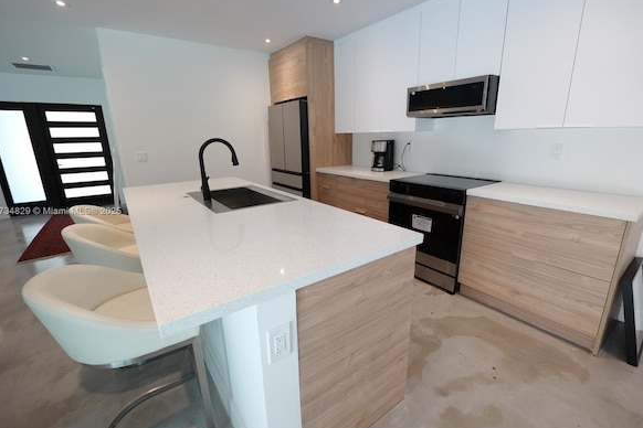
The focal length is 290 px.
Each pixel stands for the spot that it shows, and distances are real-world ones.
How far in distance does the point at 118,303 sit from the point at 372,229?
1.22m

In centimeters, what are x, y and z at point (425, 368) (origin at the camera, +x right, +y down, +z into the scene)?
(61, 91, 169)

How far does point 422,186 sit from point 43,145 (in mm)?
7022

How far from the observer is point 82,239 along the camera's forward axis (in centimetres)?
149

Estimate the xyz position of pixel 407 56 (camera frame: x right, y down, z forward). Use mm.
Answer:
(831, -1521, 2772)

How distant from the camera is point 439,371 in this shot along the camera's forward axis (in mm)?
1673

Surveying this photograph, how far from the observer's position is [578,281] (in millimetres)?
1726

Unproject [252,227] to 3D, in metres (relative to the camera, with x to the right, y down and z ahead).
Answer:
(-0.33, 0.07, 1.43)

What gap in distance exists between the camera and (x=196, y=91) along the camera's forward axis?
12.5 feet

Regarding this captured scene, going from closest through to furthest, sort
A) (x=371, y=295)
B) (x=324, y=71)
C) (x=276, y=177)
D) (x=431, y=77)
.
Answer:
(x=371, y=295)
(x=431, y=77)
(x=324, y=71)
(x=276, y=177)

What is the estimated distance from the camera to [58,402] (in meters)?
1.62

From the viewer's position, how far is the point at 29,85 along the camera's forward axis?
536 cm

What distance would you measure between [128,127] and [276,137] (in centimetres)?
173

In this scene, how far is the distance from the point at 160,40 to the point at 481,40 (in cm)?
345

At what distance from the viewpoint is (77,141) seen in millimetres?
6063

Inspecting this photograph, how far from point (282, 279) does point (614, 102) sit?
2.18 metres

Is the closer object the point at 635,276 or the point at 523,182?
the point at 635,276

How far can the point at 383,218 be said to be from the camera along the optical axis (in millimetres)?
2956

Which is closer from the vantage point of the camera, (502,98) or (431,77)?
(502,98)

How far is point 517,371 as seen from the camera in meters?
1.65

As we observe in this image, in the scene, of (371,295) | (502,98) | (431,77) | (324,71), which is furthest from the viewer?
(324,71)

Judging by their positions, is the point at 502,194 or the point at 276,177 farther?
the point at 276,177

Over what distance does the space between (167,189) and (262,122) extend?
2108 mm
